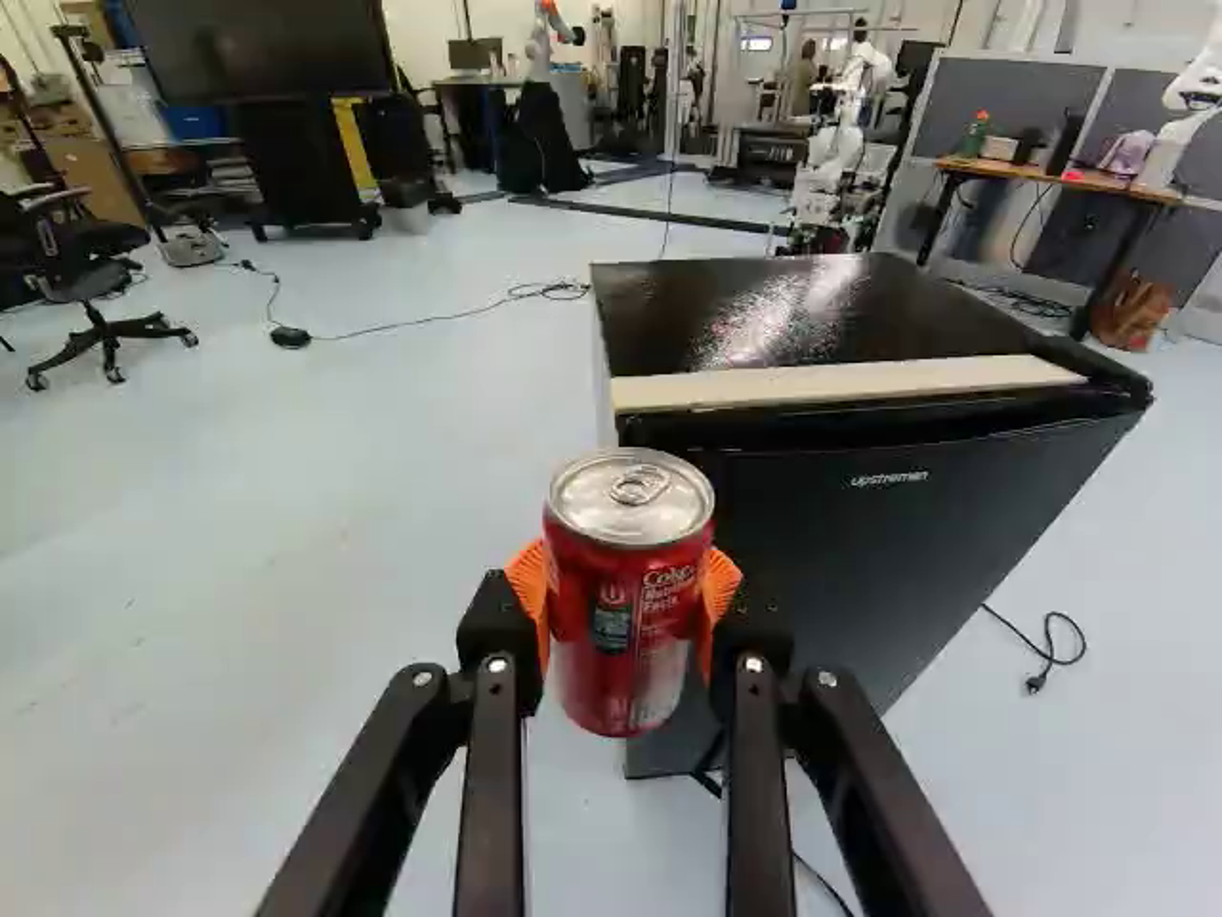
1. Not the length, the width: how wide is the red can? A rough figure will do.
around 6 centimeters
